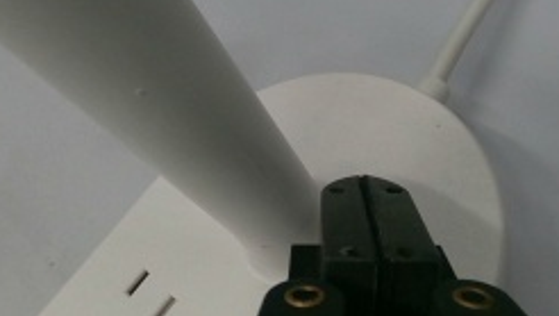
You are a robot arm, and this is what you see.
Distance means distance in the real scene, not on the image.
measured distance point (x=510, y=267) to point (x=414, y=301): 7cm
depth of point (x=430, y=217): 11cm
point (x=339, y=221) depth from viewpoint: 8cm
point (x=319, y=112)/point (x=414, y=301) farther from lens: Point (x=319, y=112)
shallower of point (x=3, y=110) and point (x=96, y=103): Point (x=96, y=103)
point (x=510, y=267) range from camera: 13cm
